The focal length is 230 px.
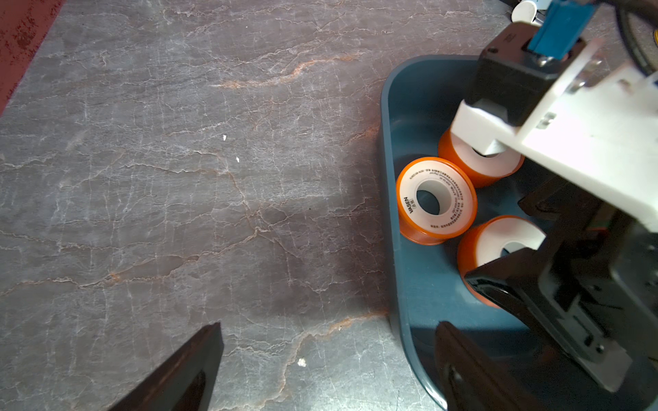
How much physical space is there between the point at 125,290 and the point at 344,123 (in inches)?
9.77

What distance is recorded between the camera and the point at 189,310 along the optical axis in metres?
0.19

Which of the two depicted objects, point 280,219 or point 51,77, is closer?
point 280,219

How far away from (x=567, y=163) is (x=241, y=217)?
0.726 feet

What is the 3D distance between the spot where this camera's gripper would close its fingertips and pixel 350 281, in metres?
0.11

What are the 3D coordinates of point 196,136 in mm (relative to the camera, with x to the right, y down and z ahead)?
(-135, -65, 241)

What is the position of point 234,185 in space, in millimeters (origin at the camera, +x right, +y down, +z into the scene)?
(-90, -17, 226)

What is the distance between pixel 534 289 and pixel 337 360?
14.1cm

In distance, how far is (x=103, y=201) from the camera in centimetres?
21.7

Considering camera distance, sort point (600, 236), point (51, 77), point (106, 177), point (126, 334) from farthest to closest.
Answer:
point (51, 77), point (106, 177), point (126, 334), point (600, 236)

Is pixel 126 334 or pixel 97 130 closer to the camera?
pixel 126 334

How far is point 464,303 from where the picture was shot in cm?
19.6

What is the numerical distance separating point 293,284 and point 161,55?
0.29 metres

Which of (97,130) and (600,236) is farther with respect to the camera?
(97,130)

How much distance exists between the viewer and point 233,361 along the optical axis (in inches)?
7.19

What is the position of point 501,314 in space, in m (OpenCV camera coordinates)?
(0.147, 0.087, 0.194)

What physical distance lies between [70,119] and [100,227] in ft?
0.41

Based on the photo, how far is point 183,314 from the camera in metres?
0.19

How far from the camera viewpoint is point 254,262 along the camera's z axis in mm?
205

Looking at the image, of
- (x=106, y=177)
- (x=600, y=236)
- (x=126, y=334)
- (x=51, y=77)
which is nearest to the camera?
(x=600, y=236)

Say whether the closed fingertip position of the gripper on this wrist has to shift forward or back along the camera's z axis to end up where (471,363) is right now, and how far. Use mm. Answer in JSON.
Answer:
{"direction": "back", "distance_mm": 23}

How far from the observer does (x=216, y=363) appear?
92 mm

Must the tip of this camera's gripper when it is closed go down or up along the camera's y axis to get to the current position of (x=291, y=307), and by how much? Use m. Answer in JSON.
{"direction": "down", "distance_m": 0.031}

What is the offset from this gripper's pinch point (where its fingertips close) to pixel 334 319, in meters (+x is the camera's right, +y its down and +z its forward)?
(0.006, 0.040, 0.098)

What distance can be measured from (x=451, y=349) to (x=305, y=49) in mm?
308

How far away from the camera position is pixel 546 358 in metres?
0.18

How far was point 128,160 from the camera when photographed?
0.756 ft
